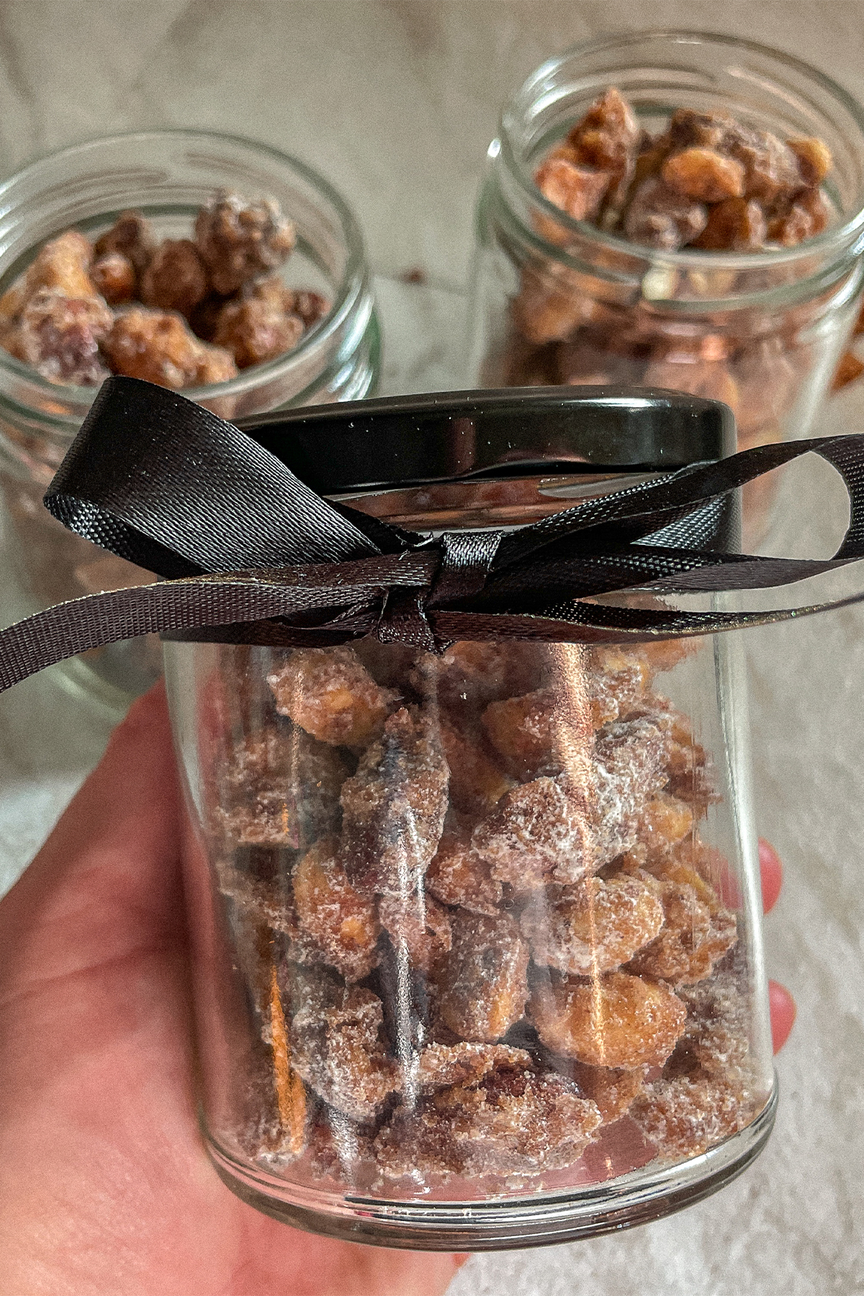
Tip to tip, the jar base at pixel column 500, row 1213 measures about 0.066 metres.
Measured across, the held glass jar at pixel column 476, row 876 comes to 0.069 metres.
The estimated length of the candied nut at pixel column 489, row 1127 is 0.027 metres.
End to end, the held glass jar at pixel column 476, row 876 spans about 0.104 metres.
The physical width of the sugar-coated nut at pixel column 395, row 806 comes out to 0.013 metres.
